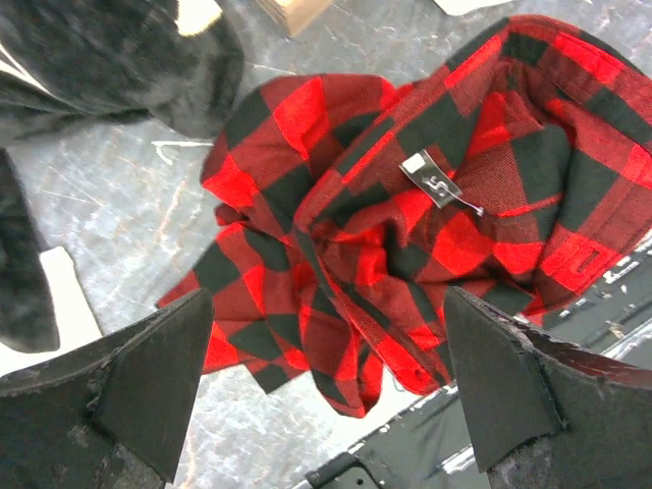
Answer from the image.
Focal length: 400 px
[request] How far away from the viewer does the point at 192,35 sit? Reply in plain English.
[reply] The camera is 28cm from the point at 192,35.
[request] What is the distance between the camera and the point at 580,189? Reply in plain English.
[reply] Around 21cm.
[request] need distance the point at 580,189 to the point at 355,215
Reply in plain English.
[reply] Just about 12cm.
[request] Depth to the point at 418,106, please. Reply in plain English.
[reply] 21cm.
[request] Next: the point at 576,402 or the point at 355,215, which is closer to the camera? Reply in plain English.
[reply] The point at 576,402, I think.
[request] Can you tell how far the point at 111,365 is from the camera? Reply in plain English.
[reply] That's 8cm.
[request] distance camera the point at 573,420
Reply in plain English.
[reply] Close to 7cm.
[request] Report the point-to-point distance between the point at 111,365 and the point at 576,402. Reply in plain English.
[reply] ~9cm
